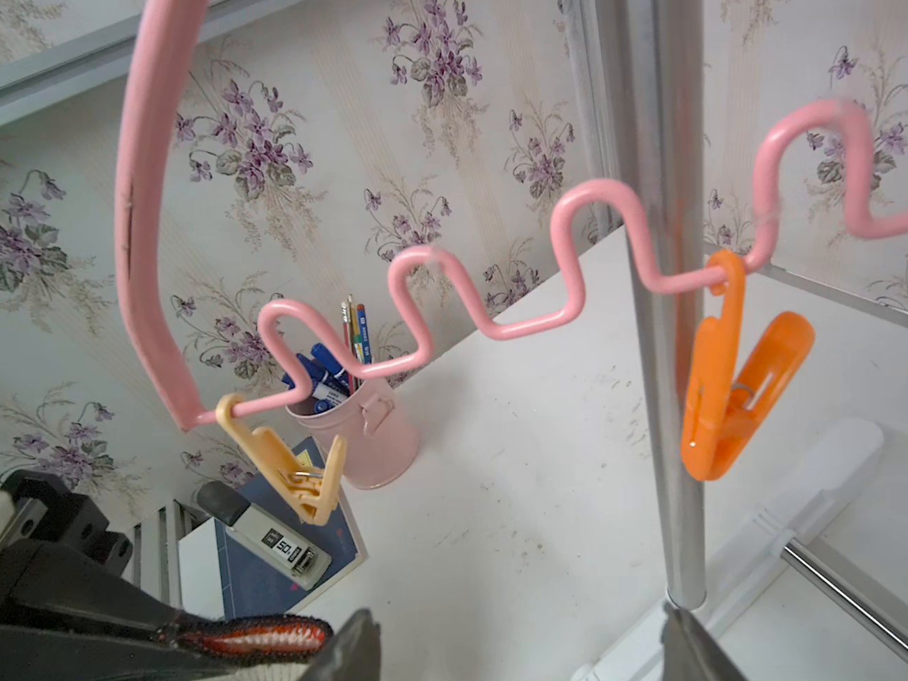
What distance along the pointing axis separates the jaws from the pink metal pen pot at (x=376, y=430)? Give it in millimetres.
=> 324 mm
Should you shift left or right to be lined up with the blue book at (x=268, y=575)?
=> left
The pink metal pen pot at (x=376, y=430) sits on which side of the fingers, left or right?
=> left
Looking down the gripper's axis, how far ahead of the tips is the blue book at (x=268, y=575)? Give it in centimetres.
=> 25.5 cm
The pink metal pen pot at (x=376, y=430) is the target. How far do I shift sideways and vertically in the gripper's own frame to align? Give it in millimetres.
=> left 137 mm and down 170 mm
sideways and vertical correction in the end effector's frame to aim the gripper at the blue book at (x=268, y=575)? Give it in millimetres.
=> left 238 mm and down 280 mm
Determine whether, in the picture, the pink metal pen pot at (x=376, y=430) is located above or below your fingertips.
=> above
